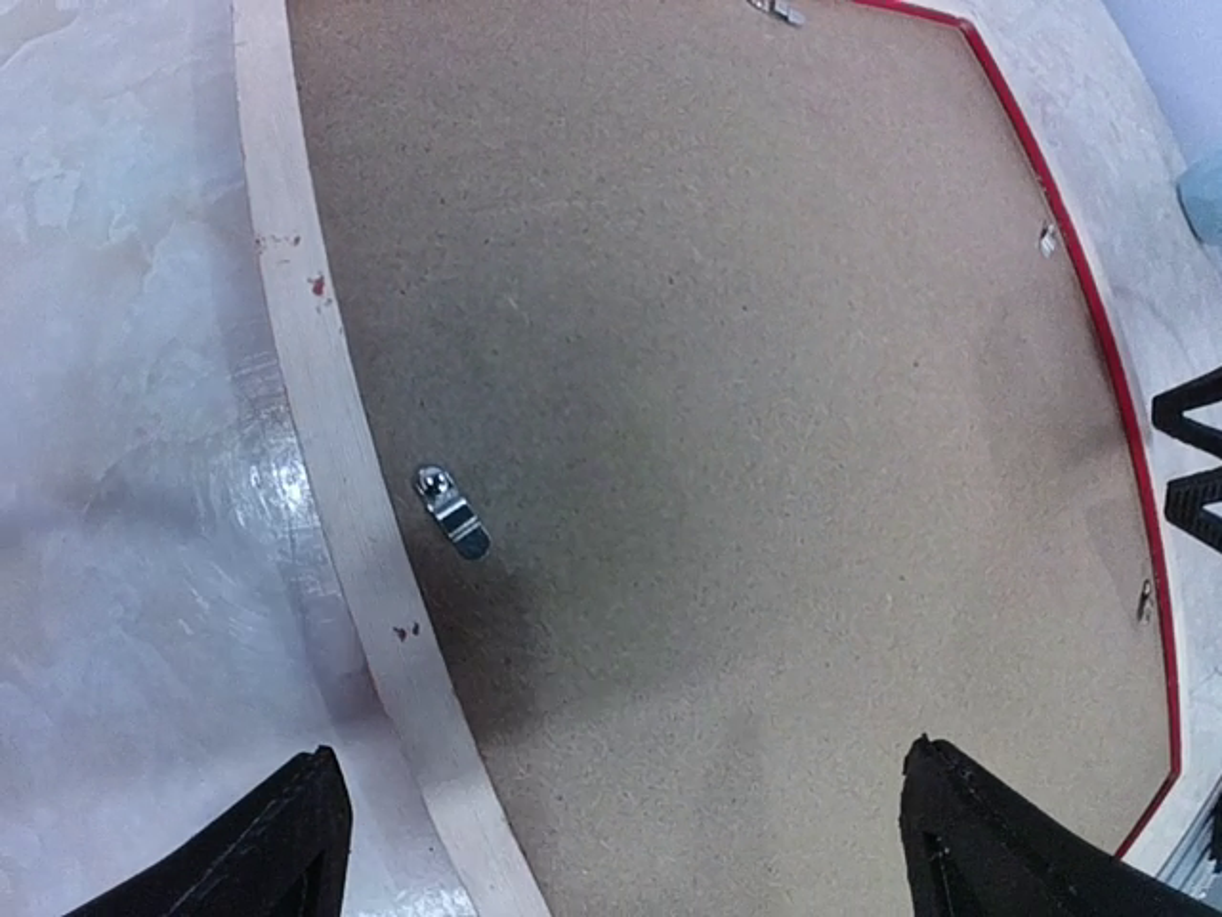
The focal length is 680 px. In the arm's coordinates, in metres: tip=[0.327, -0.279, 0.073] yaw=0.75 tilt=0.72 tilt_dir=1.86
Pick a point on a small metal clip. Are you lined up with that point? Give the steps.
Small metal clip: at (440, 491)
Where the gripper would land if lowered vertically: (533, 724)
Offset right in the image ~ -0.020 m
Offset up in the image ~ 0.053 m
Image right, in the arm's axes = (cos(yaw), sin(yaw)) = (cos(0.75), sin(0.75)) = (0.732, 0.682)
Image up, in the arm's axes = (-sin(yaw), cos(yaw)) = (-0.682, 0.732)
Move = offset right * image right + offset up * image up = -0.020 * (0.732, 0.682) + 0.053 * (-0.682, 0.732) = (-0.051, 0.025) m
Target = tip + move = (0.327, -0.279) + (-0.051, 0.025) = (0.276, -0.254) m
Length of the move = sqrt((-0.051)**2 + 0.025**2) = 0.057 m
Lined up (within 0.02 m)? 0.057 >= 0.02, so no
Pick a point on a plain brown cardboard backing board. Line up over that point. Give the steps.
Plain brown cardboard backing board: at (694, 276)
Where the gripper would land if lowered vertically: (533, 724)
Offset right in the image ~ 0.043 m
Offset up in the image ~ 0.111 m
Image right, in the arm's axes = (cos(yaw), sin(yaw)) = (cos(0.75), sin(0.75)) = (0.732, 0.682)
Image up, in the arm's axes = (-sin(yaw), cos(yaw)) = (-0.682, 0.732)
Move = offset right * image right + offset up * image up = 0.043 * (0.732, 0.682) + 0.111 * (-0.682, 0.732) = (-0.044, 0.111) m
Target = tip + move = (0.327, -0.279) + (-0.044, 0.111) = (0.283, -0.168) m
Length of the move = sqrt((-0.044)**2 + 0.111**2) = 0.119 m
Lined up before moving (within 0.02 m)? 0.119 >= 0.02, so no
